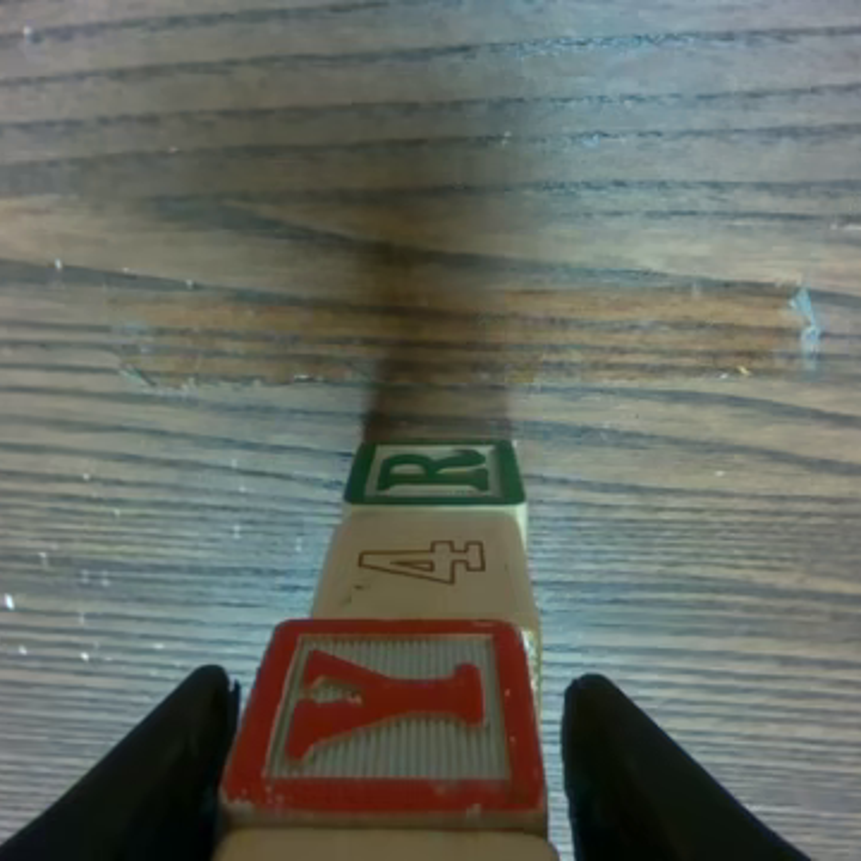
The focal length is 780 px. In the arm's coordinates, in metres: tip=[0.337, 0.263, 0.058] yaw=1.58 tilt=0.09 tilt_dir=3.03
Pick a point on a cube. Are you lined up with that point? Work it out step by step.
Cube: pixel (388, 737)
Spot straight below the gripper: (419, 494)
Gap right in the picture: about -0.003 m
Gap up in the picture: about 0.011 m (measured parallel to the ground, though from here the point appears below the landing spot)
Picture right, in the arm's axes = (cos(yaw), sin(yaw)) = (cos(1.58), sin(1.58)) = (-0.009, 1.000)
Picture up, in the arm's axes = (-sin(yaw), cos(yaw)) = (-1.000, -0.009)
Move = gap right * picture right + gap up * picture up = -0.003 * (-0.009, 1.000) + 0.011 * (-1.000, -0.009) = (-0.011, -0.003) m
New position = tip + move = (0.337, 0.263) + (-0.011, -0.003) = (0.326, 0.260) m
Length of the move = sqrt((-0.011)^2 + (-0.003)^2) = 0.011 m
Lined up (within 0.02 m)? 0.011 < 0.02, so yes
